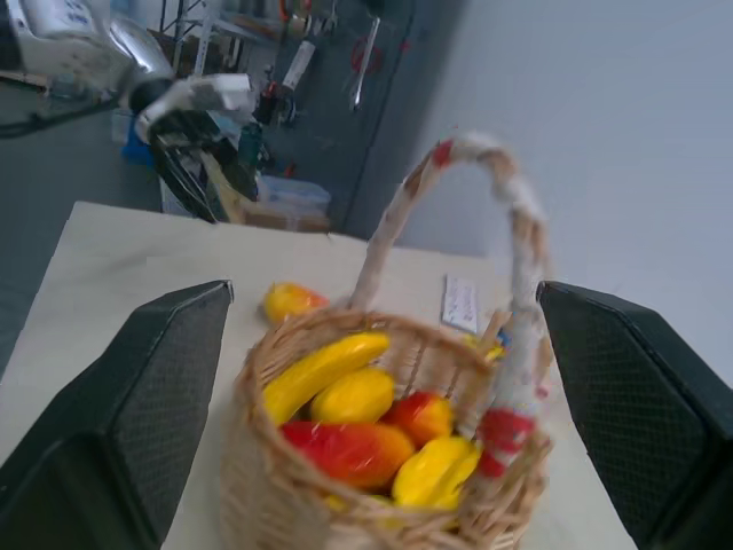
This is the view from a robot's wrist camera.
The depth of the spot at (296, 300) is 18.6 in.
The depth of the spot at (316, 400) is 12.4 in.
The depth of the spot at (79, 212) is 23.0 in.
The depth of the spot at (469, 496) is 7.1 in.
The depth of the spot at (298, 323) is 12.1 in.
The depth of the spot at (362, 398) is 12.7 in.
